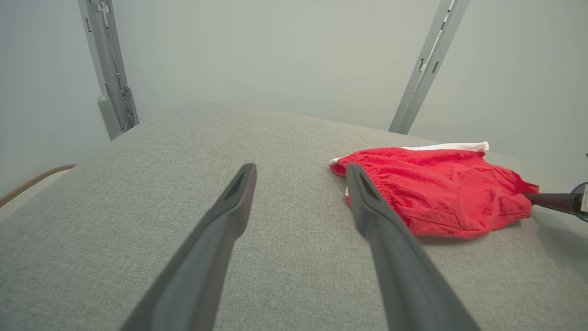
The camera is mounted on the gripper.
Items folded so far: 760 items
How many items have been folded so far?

So far, 760 items have been folded.

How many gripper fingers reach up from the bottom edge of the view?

There are two gripper fingers.

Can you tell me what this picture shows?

A crumpled red piece of clothing with white edging lies on a grey surface in front of a pale wall, with dark gripper fingers in the foreground and a dark tool touching the cloth at the right.

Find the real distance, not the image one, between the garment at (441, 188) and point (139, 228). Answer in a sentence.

The distance separating the garment at (441, 188) and point (139, 228) is roughly 31.9 cm.

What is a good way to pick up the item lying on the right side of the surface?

Pinch a fold and lift gently.

